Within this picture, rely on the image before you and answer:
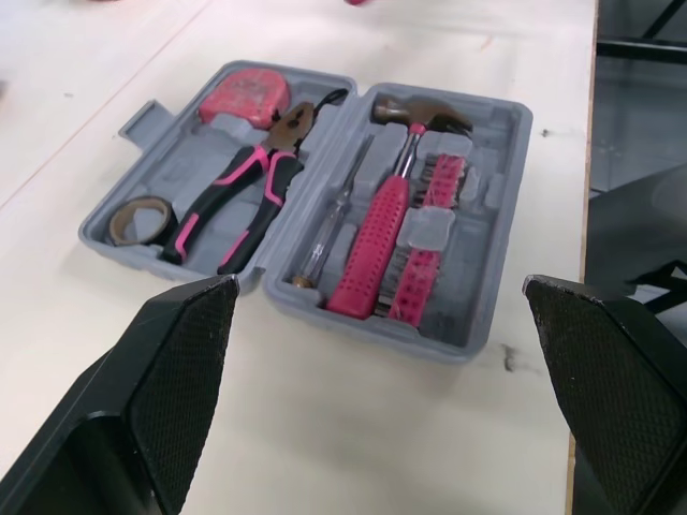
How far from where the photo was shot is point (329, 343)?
0.748 feet

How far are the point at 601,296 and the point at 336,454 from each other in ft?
0.50

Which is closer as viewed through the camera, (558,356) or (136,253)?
(558,356)

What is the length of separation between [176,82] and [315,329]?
285mm

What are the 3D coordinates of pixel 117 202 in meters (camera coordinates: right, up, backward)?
(-0.151, 0.036, -0.282)

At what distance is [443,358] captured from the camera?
0.20 meters

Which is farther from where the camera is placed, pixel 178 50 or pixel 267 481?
pixel 178 50

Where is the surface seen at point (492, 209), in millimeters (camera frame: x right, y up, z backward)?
(90, 28, -259)

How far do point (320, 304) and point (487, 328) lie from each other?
8.7cm

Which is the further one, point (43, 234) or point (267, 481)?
point (43, 234)

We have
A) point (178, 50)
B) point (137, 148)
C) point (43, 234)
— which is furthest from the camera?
point (178, 50)

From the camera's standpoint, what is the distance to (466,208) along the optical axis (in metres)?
0.26

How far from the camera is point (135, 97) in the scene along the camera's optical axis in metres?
0.38

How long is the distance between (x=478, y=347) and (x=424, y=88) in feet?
0.68

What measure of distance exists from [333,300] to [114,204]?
0.17 m

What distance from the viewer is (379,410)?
0.21 meters

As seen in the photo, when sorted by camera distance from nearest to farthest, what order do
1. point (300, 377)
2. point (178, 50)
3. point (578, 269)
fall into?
1. point (300, 377)
2. point (578, 269)
3. point (178, 50)

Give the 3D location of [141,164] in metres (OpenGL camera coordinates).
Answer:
(-0.143, 0.064, -0.298)

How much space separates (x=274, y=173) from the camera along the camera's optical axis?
11.15 inches

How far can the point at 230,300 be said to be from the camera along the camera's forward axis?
3.81 inches

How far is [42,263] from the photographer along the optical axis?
0.894 feet

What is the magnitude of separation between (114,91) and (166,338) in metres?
0.40

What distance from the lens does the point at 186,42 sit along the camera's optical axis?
42.7cm
